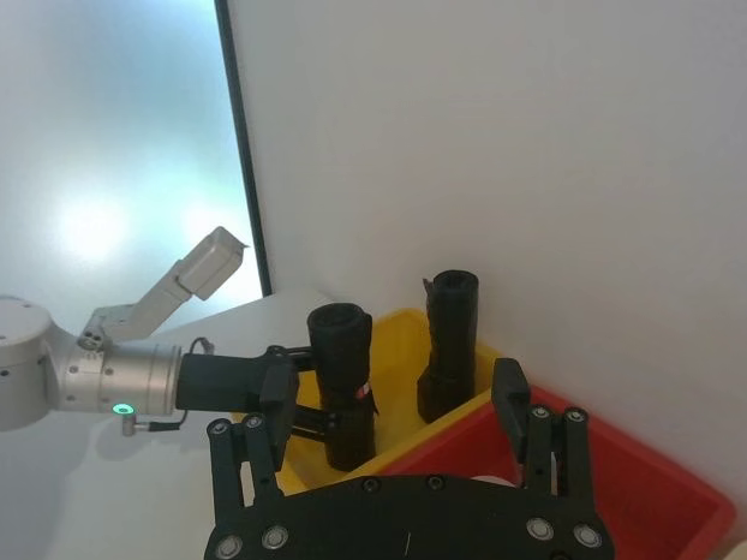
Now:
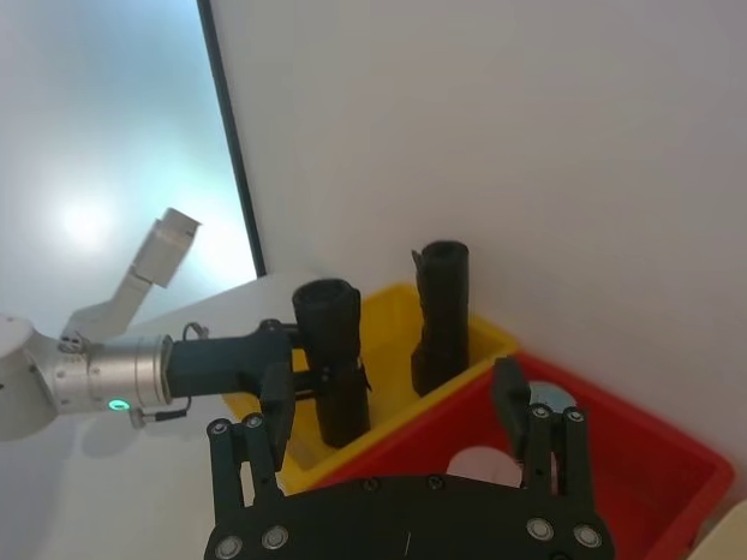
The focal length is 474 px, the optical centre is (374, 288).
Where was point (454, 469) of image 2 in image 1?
hidden
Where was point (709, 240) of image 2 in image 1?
[714, 283]
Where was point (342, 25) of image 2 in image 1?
[363, 59]
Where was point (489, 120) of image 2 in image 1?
[503, 157]
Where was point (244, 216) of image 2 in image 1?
[253, 235]
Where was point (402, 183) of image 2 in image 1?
[415, 211]
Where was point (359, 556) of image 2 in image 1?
on the gripper
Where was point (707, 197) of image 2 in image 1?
[713, 242]
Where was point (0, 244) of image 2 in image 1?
[13, 252]
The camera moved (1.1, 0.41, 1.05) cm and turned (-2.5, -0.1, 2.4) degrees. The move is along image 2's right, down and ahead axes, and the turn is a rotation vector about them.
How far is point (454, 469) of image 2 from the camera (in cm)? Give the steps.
Same point in image 1: hidden, so can't triangulate
Depth by eye ≈ 30.9 cm
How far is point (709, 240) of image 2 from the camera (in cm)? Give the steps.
Same point in image 1: (714, 283)
Lens distortion: small
With the camera's turn undone = (714, 283) rotated by (2.5, 0.1, -2.4) degrees = (715, 248)
Disparity in y = 248 − 240 = 8 px, too small to triangulate
Depth by eye ≈ 28.6 cm
